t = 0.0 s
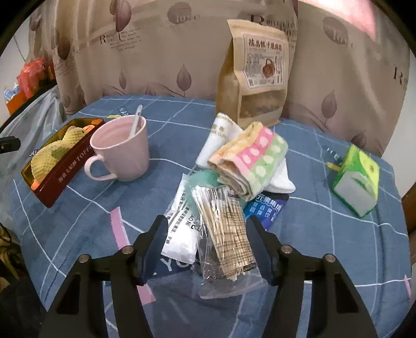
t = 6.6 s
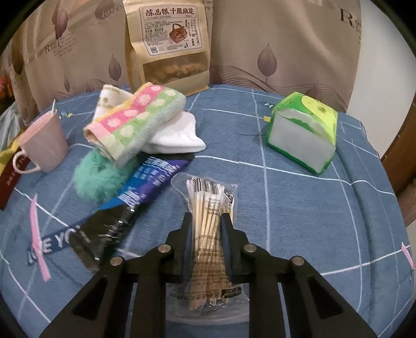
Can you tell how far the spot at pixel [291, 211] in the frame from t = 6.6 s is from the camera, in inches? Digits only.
5.9
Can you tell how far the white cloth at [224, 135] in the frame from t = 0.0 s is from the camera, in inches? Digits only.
8.2
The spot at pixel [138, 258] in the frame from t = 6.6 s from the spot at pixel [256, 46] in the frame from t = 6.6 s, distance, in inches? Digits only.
17.4
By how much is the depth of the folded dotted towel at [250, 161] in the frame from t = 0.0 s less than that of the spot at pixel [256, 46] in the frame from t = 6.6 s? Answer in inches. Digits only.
3.8
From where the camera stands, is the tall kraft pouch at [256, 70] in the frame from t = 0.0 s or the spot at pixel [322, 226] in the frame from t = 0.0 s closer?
spot at pixel [322, 226] in the frame from t = 0.0 s
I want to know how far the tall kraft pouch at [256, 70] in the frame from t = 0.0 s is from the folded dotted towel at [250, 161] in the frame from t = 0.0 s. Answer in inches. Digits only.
7.9
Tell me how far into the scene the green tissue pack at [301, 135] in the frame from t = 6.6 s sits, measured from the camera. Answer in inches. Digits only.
6.5
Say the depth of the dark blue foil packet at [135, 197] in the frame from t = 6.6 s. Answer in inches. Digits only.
5.3
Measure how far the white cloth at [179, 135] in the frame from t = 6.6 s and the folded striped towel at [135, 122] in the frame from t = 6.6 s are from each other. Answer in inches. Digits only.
2.3
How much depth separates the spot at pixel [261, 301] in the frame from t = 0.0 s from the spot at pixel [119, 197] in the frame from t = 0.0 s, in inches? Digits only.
3.5
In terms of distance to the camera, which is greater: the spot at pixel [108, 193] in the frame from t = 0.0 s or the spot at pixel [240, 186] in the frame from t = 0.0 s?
spot at pixel [108, 193] in the frame from t = 0.0 s
